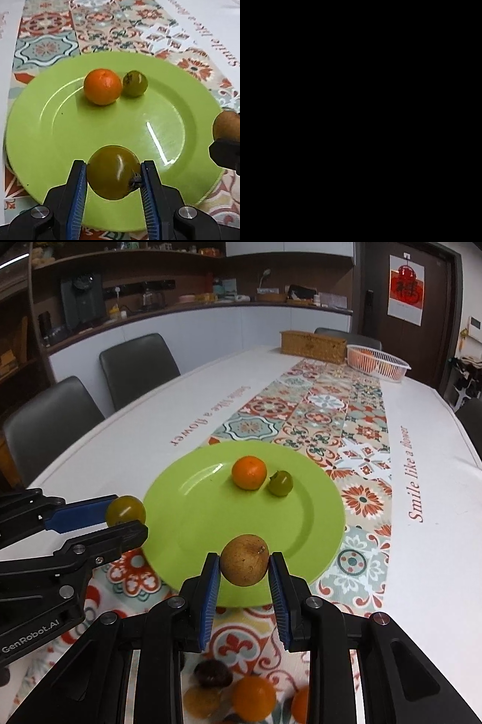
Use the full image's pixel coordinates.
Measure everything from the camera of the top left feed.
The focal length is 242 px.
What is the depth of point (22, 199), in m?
0.19
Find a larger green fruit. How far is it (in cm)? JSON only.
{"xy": [114, 172], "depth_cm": 10.8}
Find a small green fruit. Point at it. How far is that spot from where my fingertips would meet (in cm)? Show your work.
Where the fingertips would meet: at (112, 168), depth ~ 13.1 cm
Small green fruit: at (134, 83), depth ~ 26.0 cm
Forward = object depth - fingertip depth = 26.0 - 13.1 = 12.9 cm
Right of the fingertips ~ 2.4 cm
Down from the fingertips ~ -5.9 cm
Straight-line distance = sqrt(forward**2 + right**2 + down**2) = sqrt(12.9**2 + 2.4**2 + (-5.9)**2) = 14.4 cm
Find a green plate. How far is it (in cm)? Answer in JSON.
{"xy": [53, 137], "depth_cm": 22.6}
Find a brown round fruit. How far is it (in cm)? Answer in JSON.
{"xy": [232, 127], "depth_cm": 13.5}
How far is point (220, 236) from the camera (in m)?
0.07
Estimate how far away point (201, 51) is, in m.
0.36
